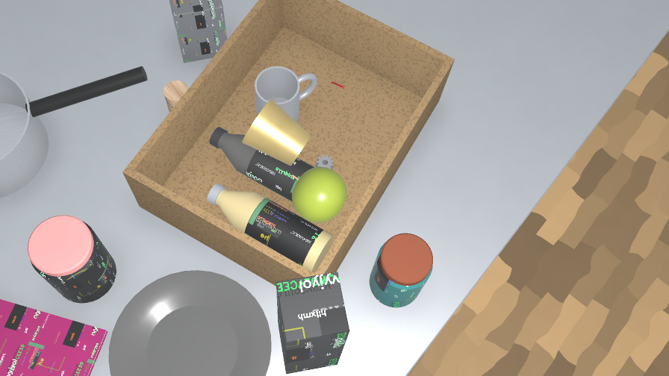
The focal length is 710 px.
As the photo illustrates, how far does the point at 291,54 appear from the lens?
46.06 inches

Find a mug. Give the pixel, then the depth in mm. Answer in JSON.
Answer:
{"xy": [282, 89], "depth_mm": 1107}

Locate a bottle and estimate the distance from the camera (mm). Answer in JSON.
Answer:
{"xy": [273, 225], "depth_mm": 980}

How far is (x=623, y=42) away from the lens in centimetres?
122.6

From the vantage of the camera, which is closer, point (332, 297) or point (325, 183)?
point (332, 297)

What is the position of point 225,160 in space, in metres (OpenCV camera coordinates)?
(-0.167, -0.042, 1.083)

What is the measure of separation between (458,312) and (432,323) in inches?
35.95

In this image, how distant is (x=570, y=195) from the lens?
80.67 inches

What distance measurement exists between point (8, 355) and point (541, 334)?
136.6 cm

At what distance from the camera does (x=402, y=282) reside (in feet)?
2.96

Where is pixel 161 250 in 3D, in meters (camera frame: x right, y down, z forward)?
(-0.249, 0.090, 1.022)

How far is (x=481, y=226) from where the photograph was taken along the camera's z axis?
1.07 metres

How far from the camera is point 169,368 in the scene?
952mm

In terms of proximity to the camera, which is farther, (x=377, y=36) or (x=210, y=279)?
(x=377, y=36)

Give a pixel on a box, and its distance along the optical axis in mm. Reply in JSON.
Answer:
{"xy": [311, 321], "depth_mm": 782}

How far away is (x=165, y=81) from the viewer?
44.77 inches

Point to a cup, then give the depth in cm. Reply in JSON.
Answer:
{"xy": [276, 134], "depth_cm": 97.3}

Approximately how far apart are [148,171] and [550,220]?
1.35 m

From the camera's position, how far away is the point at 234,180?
107.1 cm

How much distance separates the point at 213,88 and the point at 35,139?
0.27 metres
